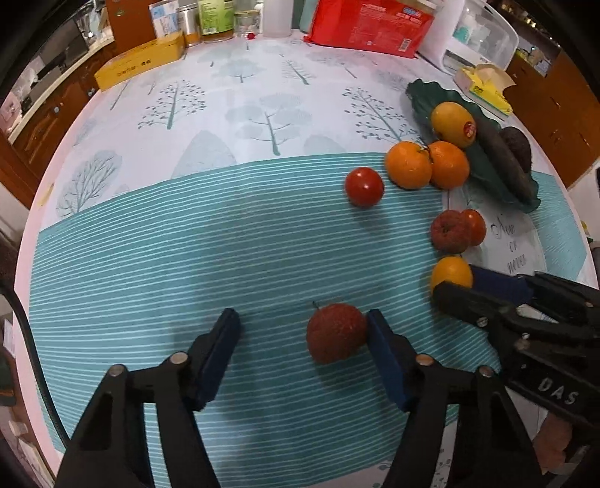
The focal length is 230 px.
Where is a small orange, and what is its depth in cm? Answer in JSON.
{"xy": [407, 160], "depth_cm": 14.8}
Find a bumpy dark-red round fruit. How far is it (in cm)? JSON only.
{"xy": [336, 331], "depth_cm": 10.3}
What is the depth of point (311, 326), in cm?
11.1
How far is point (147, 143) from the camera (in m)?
0.173
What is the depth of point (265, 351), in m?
0.120
